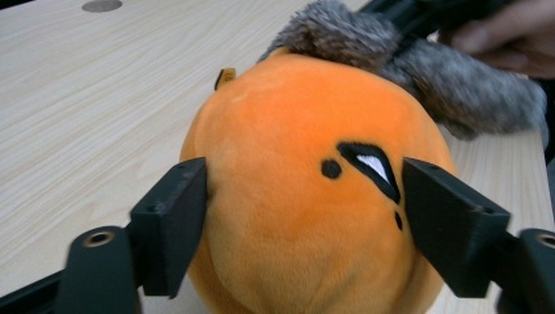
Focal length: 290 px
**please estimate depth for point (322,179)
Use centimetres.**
8.2 cm.

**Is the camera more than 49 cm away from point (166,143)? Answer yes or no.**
No.

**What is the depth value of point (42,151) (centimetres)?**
20.2 cm.

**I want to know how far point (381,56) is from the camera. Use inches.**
5.2 in.

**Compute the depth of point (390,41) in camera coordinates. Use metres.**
0.130 m.

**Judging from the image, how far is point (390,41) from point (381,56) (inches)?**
0.3 in.

